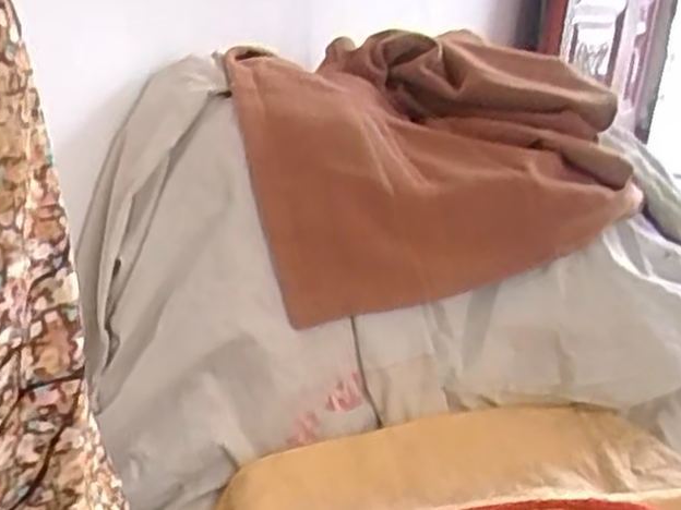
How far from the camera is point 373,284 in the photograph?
92.6 centimetres

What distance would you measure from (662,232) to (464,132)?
0.980 feet

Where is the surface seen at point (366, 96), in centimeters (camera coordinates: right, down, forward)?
(3.2, -19.7, 103.5)

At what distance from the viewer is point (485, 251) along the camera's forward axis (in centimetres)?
97.3

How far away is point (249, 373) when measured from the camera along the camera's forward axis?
882 mm

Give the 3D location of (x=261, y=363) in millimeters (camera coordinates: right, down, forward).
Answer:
(-84, 115, 885)

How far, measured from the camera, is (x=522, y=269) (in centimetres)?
97.9

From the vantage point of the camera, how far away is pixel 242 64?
1021 millimetres

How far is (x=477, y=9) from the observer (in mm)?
2232

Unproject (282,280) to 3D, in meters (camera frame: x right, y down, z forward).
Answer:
(-0.063, 0.028, 0.899)

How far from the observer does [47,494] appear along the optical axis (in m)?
0.27

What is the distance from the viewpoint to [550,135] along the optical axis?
1052mm

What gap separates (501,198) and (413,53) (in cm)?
30.3

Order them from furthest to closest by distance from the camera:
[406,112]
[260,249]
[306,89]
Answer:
[406,112] → [306,89] → [260,249]

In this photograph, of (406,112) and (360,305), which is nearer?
(360,305)

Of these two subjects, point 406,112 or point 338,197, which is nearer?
point 338,197

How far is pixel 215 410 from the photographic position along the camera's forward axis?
883mm

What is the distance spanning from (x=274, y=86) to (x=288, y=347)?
0.32 metres

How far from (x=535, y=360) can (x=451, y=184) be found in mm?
226

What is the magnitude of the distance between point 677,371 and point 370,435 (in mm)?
387

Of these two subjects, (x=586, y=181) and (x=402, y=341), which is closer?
(x=402, y=341)

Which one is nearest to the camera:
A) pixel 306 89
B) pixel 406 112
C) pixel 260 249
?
pixel 260 249

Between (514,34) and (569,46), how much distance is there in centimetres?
22.5
